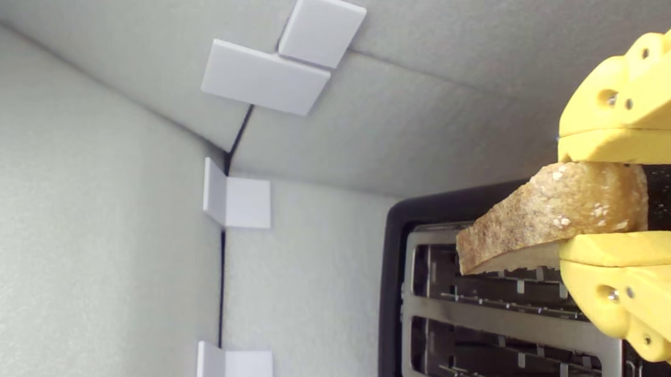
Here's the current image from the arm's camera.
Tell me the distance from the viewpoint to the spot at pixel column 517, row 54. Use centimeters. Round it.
47 centimeters
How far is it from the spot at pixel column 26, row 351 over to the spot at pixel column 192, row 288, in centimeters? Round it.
19 centimeters
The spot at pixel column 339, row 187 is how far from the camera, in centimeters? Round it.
68 centimeters
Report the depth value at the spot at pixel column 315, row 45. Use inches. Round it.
17 inches
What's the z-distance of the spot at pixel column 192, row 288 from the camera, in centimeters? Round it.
47 centimeters
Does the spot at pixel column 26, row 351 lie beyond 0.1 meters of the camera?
yes
